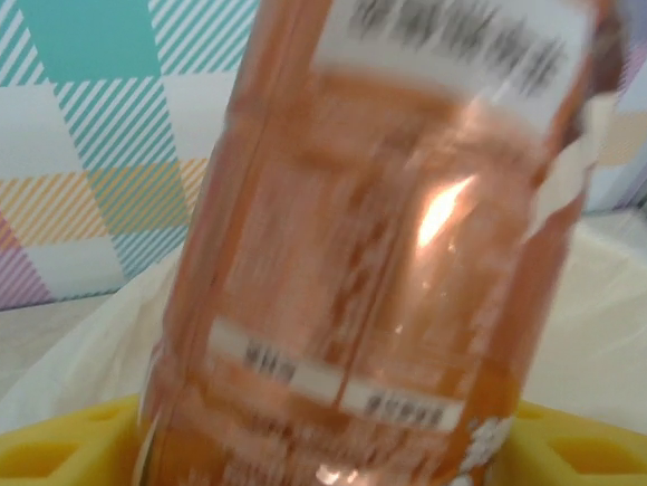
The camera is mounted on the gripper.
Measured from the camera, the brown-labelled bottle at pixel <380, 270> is 6 cm away.
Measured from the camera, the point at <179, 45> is 35 cm away.
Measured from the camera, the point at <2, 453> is 7 cm away.
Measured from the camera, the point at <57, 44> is 33 cm away.
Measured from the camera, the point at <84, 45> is 33 cm away.
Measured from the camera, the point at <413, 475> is 6 cm away.
